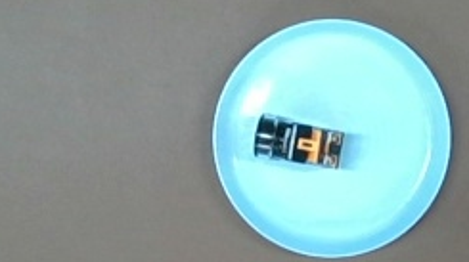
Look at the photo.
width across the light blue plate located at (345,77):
19 centimeters
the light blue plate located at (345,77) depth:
59 centimeters
